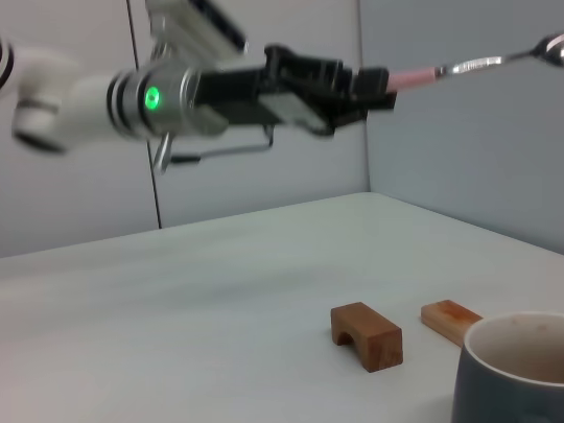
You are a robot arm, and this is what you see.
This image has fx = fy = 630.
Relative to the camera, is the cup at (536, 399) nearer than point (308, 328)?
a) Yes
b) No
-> a
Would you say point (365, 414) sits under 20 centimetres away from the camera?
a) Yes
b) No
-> b
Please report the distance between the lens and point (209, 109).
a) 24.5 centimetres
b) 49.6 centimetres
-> b
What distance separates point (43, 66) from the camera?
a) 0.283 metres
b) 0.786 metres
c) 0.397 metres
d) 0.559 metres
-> d
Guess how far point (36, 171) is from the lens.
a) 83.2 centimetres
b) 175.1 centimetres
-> a
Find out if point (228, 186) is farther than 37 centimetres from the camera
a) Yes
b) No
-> a
